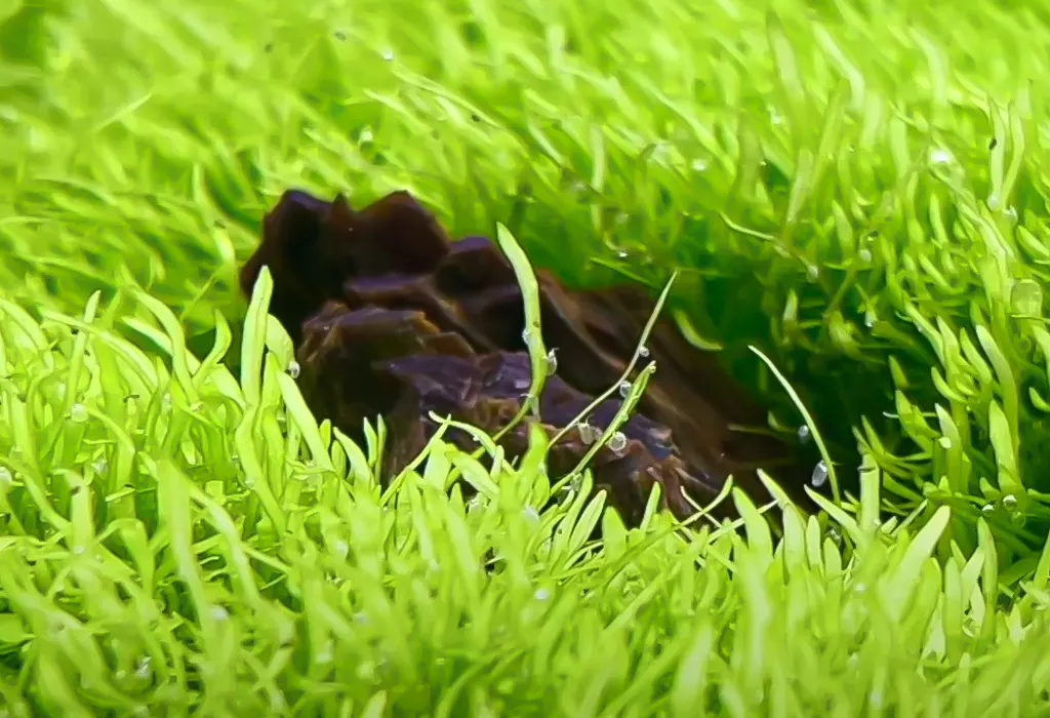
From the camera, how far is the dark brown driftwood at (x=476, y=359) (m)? 0.209 m
